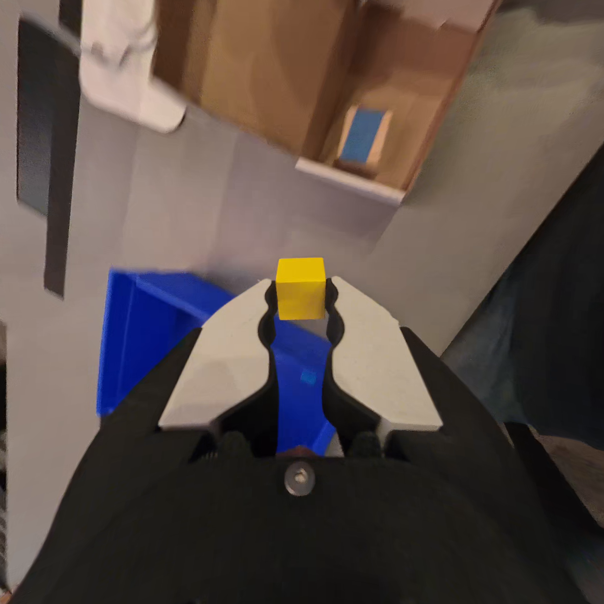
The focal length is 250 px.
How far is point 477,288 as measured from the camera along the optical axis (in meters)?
0.27

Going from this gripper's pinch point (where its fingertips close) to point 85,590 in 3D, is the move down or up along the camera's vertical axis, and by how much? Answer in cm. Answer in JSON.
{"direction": "down", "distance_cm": 5.3}

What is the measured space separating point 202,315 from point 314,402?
0.20 meters

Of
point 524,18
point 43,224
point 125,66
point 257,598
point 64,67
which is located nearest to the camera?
point 257,598

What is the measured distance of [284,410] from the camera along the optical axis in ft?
1.23

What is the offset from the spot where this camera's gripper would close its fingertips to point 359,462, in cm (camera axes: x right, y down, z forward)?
(1.2, 4.3, -9.2)

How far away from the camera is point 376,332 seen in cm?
9.0

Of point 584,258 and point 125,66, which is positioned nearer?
point 584,258

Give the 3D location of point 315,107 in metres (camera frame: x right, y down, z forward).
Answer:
(0.012, -0.171, 0.223)

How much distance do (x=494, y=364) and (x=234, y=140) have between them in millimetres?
397

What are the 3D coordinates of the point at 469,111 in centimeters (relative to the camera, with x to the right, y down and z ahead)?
(15.4, -17.6, 23.4)

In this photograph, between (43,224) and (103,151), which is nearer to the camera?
(103,151)

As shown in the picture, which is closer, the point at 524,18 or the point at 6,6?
the point at 524,18

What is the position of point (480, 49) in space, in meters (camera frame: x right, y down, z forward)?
(0.156, -0.221, 0.221)

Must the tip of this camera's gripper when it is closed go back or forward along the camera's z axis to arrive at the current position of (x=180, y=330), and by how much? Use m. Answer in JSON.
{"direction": "forward", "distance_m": 0.252}

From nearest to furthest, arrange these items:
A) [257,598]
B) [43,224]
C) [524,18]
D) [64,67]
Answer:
[257,598]
[524,18]
[64,67]
[43,224]

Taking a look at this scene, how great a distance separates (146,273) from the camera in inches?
11.55

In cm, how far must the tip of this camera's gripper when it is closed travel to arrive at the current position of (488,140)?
24.0

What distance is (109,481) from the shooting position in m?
0.05

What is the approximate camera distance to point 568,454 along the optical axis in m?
0.92

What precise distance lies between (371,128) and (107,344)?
14.58 inches

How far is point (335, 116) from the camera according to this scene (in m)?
0.26

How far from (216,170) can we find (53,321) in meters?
0.45

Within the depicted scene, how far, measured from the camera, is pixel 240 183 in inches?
12.35

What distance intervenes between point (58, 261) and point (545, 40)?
2.229 feet

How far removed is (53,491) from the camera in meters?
0.66

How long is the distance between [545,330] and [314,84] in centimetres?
31.4
